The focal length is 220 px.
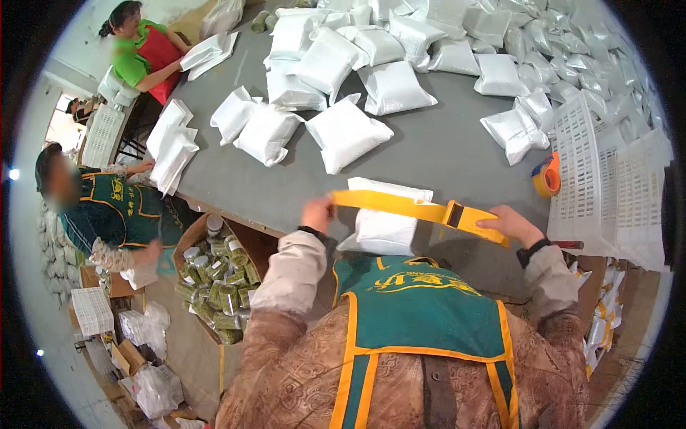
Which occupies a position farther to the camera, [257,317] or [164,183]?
[164,183]

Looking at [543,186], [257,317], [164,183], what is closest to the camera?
[257,317]

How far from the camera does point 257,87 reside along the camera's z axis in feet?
2.354

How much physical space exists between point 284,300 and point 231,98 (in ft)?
2.322

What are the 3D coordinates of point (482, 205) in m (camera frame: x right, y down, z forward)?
(0.421, -0.030, 0.574)

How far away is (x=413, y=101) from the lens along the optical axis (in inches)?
21.59

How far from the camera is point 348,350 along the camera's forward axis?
0.611 ft

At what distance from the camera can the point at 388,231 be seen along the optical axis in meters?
0.505

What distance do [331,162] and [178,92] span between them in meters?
1.073

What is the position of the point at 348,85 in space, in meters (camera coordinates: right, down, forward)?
(0.013, -0.416, 0.620)

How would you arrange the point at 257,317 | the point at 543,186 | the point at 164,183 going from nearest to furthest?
the point at 257,317
the point at 543,186
the point at 164,183

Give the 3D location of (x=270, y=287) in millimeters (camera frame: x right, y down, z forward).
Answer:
(-133, 129, 360)

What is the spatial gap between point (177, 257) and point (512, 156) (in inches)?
60.08

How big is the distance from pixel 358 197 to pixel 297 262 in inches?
9.01

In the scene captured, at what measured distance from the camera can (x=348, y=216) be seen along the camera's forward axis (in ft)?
1.994

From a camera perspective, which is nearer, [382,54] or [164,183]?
[382,54]

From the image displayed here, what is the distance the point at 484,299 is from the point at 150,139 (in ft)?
4.776

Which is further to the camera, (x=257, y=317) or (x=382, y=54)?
(x=382, y=54)

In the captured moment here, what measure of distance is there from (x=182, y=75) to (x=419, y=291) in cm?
144.3

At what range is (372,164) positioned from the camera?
61.4 cm

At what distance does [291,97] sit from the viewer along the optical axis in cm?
57.3

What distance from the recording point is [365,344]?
0.192 meters

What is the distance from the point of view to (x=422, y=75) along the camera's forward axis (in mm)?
611
